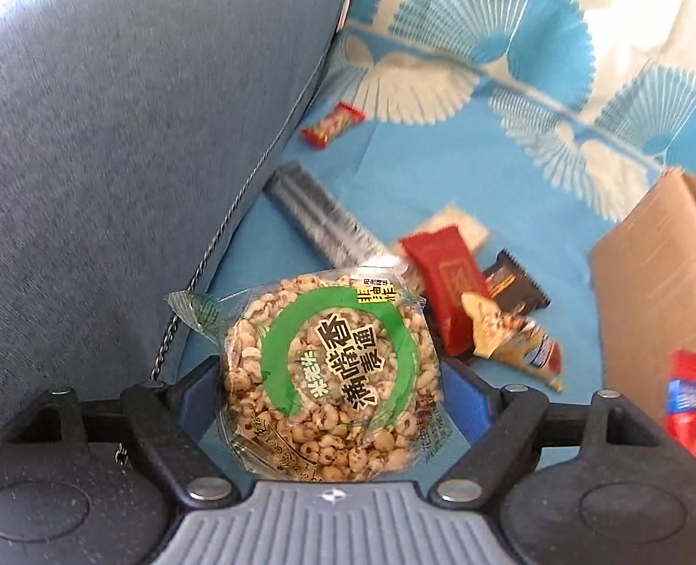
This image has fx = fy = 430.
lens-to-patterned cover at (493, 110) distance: 0.459 metres.
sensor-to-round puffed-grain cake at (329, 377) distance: 0.130 metres.
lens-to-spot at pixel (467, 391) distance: 0.117 metres.
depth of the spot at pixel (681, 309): 0.229 metres.
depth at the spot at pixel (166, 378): 0.200 metres.
